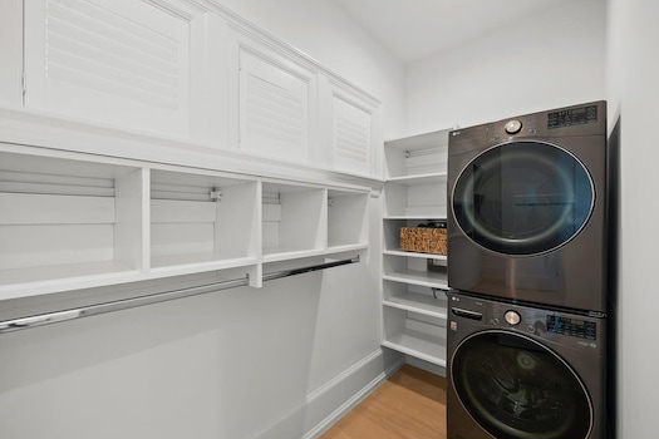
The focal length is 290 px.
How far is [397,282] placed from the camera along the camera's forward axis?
2548 millimetres

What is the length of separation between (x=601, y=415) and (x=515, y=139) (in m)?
1.26

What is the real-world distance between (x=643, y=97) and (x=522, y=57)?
158cm

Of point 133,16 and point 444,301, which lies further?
point 444,301

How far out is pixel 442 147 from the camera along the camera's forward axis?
2.50 m

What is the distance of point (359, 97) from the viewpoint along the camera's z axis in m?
2.20

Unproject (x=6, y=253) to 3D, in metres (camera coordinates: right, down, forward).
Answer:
(-0.94, 0.10, 0.82)

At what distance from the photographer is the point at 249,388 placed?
1.44m

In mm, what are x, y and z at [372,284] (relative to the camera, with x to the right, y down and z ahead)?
(337, 528, 2337)

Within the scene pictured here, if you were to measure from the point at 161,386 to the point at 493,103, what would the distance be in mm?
2823

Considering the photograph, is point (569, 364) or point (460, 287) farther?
point (460, 287)

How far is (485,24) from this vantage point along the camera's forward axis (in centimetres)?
233

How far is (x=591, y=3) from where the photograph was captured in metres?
2.06

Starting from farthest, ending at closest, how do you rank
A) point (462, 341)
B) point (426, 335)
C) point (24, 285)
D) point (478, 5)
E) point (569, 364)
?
1. point (426, 335)
2. point (478, 5)
3. point (462, 341)
4. point (569, 364)
5. point (24, 285)

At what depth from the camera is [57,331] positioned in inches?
35.4

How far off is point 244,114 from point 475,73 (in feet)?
6.66

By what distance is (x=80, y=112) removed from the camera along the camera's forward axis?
3.14 feet

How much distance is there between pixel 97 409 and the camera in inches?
38.2

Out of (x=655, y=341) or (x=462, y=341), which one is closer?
(x=655, y=341)

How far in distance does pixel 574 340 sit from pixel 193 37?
6.81 feet

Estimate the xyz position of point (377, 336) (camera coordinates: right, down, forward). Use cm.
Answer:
(39, 98, 238)

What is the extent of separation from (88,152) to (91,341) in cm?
67

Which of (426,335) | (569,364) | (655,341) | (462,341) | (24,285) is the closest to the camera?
(24,285)
